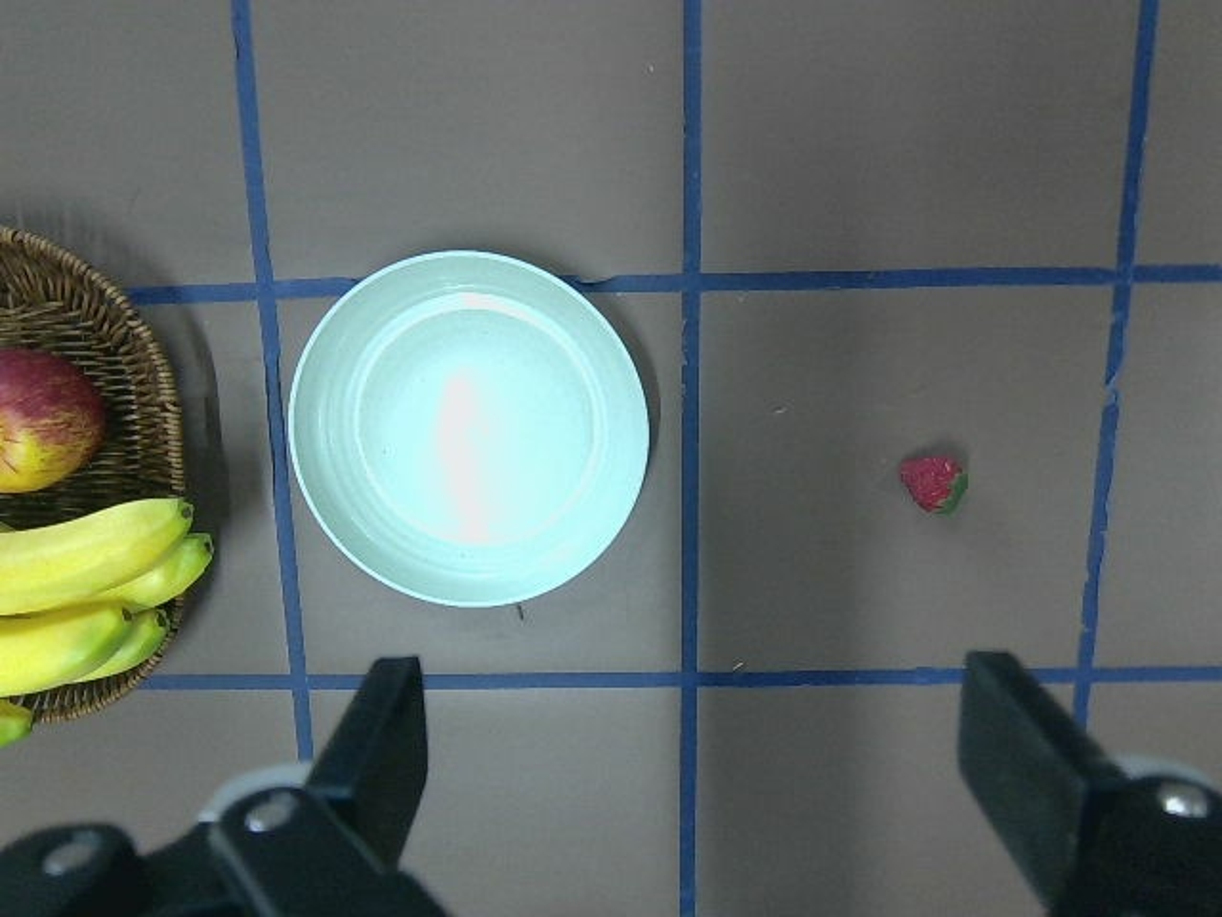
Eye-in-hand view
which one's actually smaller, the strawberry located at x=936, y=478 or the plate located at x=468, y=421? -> The strawberry.
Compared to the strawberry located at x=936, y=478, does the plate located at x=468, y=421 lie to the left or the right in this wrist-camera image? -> Left.
